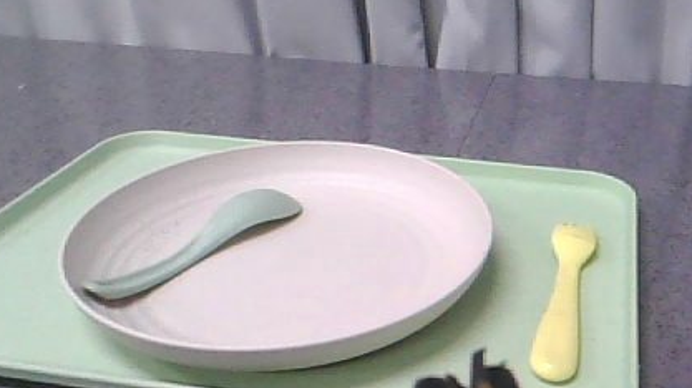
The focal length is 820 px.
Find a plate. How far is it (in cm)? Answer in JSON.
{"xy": [384, 247], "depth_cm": 47.8}
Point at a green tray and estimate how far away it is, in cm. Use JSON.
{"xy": [0, 315], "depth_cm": 42.0}
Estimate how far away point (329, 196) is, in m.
0.52
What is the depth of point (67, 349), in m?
0.40
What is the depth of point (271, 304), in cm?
42.6
